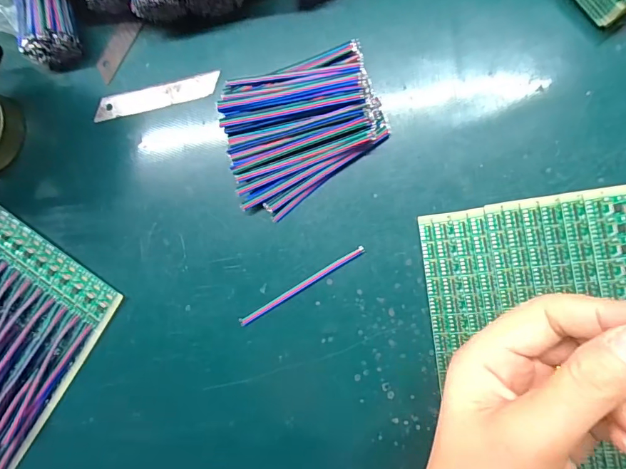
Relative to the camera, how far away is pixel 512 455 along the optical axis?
0.150 m

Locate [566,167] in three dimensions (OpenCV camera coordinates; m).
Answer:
(0.164, -0.043, 0.270)

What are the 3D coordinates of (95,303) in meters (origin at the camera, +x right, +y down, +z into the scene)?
(-0.157, 0.050, 0.300)

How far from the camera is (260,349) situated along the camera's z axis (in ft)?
0.949

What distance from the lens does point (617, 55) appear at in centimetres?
26.7

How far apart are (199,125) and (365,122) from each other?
12.1 cm

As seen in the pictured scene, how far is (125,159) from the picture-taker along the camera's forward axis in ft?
1.024

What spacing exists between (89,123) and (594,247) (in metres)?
0.357

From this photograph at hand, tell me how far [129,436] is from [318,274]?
0.579ft

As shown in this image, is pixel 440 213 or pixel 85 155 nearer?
pixel 440 213

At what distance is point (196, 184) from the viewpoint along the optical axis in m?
0.305

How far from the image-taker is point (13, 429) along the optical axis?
294 millimetres

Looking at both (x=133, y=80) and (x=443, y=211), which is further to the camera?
(x=133, y=80)

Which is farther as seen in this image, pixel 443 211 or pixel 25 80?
pixel 25 80

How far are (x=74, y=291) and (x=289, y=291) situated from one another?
157 millimetres

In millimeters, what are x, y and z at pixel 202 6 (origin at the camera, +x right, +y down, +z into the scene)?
(-78, -161, 292)

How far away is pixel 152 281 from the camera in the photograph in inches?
11.83

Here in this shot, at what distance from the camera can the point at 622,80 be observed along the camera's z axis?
0.267 metres

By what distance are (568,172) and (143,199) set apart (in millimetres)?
294

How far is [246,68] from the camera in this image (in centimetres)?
29.6

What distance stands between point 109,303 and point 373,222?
19.7 centimetres
